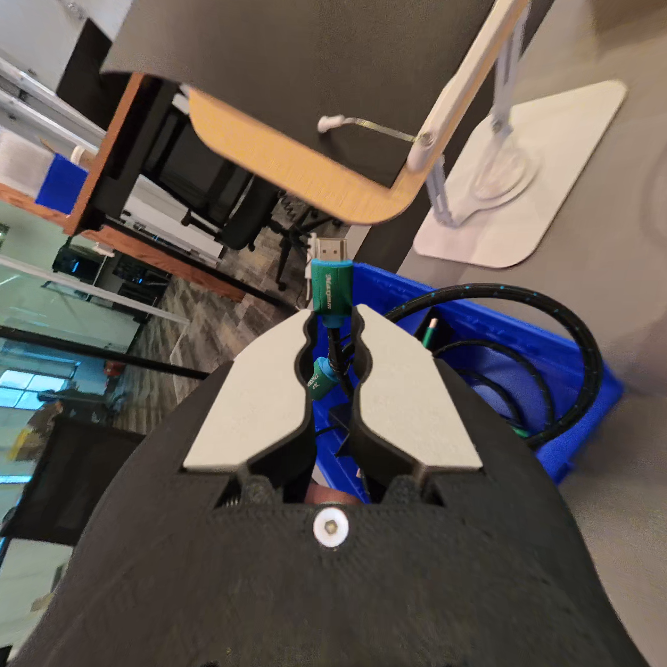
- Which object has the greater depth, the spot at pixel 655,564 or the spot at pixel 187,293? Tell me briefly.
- The spot at pixel 187,293 is the more distant one.
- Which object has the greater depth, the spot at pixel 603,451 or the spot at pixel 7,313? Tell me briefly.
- The spot at pixel 7,313 is the more distant one.
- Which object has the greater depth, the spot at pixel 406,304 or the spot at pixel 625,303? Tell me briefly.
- The spot at pixel 625,303 is the more distant one.
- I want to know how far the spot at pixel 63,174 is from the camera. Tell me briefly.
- 108cm, roughly.
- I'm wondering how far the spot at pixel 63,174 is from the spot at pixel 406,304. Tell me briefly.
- Around 155cm, point to point.
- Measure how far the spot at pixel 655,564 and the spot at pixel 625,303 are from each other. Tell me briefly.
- approx 19cm
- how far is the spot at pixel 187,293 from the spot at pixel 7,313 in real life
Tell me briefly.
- 226cm or so.
